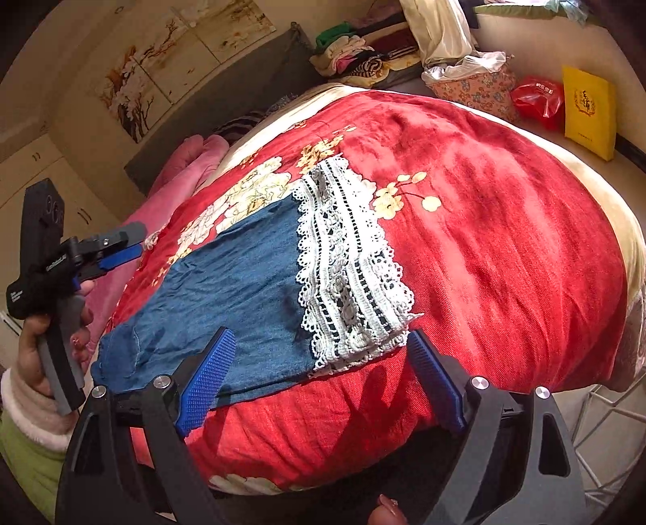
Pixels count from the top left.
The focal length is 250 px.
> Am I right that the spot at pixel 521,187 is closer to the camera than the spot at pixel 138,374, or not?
yes
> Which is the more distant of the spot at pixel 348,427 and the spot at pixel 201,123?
the spot at pixel 201,123
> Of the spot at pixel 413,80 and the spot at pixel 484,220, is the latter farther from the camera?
no
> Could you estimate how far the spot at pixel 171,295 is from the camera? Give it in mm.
~296mm
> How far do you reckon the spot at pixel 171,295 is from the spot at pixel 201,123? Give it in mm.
~2118mm
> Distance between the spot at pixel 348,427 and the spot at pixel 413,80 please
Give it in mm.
~1691mm
